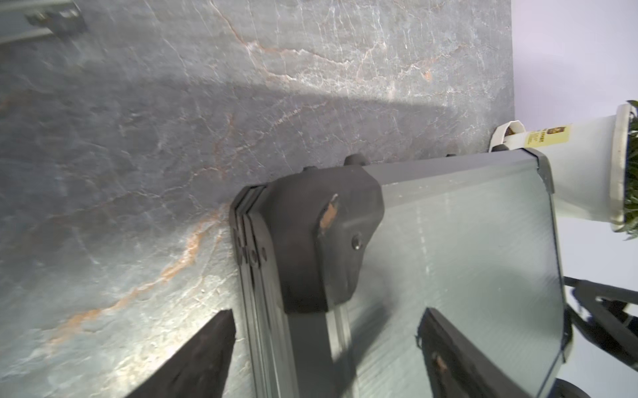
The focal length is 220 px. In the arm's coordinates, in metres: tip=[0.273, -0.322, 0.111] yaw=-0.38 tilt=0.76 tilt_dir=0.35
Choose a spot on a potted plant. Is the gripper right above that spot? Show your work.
Potted plant: at (585, 158)
Spot straight below the gripper: (322, 322)
Error right in the picture ≈ 0.407 m
Error up in the picture ≈ 0.097 m
Picture right, in the arm's axes = (cos(yaw), sin(yaw)) = (cos(-0.38), sin(-0.38)) = (0.929, -0.371)
Picture up, in the arm's axes = (-sin(yaw), cos(yaw)) = (0.371, 0.929)
Move = error right · picture right + error up · picture up = 0.407 · (0.929, -0.371) + 0.097 · (0.371, 0.929) = (0.414, -0.061) m
New position = tip + move = (0.273, -0.322) + (0.414, -0.061) = (0.687, -0.383) m
Length of the move = √(0.414² + (-0.061)²) = 0.418 m
Lined up (within 0.02 m)? 0.418 ≥ 0.02, so no
